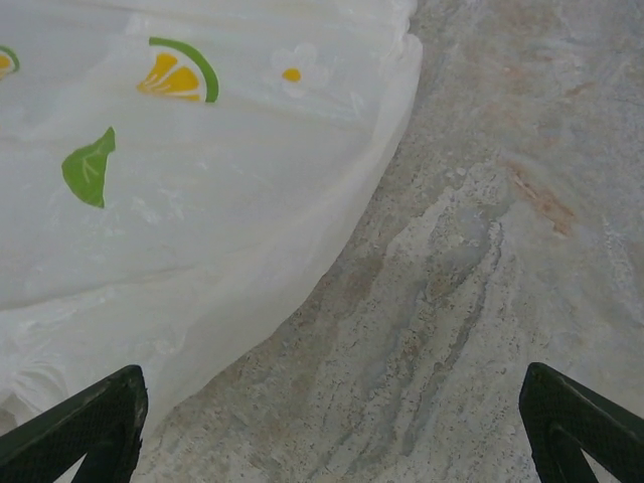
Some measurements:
Give me the range from the camera to the surface at (413, 377). Use a full sentence. The surface at (413, 377) appears at a camera distance of 182 millimetres.
Point to the bag, then give the depth in mm. If something is missing from the image, reply "null". (171, 191), 197 millimetres
